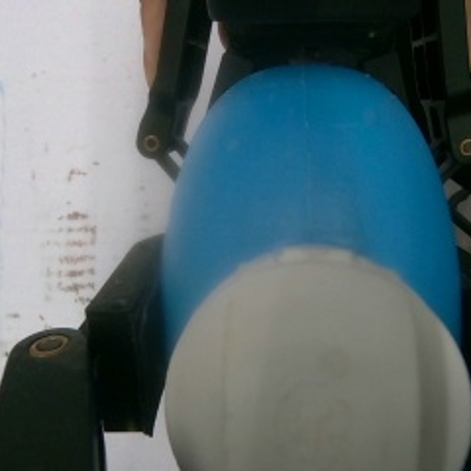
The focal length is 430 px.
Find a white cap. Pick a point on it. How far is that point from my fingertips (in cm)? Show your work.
Where the fingertips would meet: pixel (285, 264), depth ≈ 11.4 cm
White cap: pixel (316, 383), depth ≈ 5.1 cm
Ahead = object depth − fingertip depth = 5.1 − 11.4 = -6.3 cm
Right of the fingertips ≈ -0.1 cm
Down from the fingertips ≈ 1.0 cm
Total distance = √(ahead² + right² + down²) = √((-6.3)² + (-0.1)² + 1.0²) = 6.4 cm
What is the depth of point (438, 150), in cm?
13.4
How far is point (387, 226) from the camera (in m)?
0.064
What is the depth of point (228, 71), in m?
0.118
